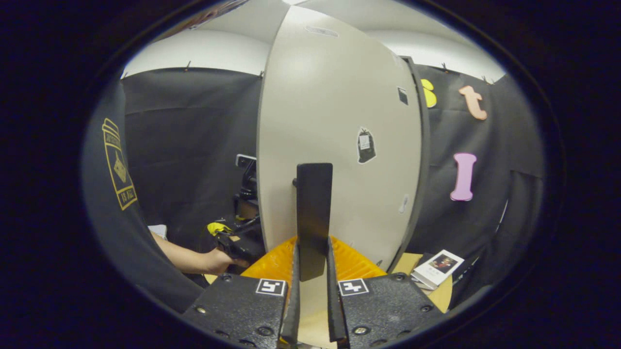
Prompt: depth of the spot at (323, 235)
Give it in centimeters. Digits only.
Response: 12.3

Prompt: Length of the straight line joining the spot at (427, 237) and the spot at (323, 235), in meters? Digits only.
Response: 0.894

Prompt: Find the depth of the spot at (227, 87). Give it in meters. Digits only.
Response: 0.499

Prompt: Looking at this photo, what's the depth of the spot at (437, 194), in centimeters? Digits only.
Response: 65.9

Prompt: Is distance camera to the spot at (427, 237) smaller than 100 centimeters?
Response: Yes.

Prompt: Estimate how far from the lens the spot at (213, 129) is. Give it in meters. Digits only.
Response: 0.528

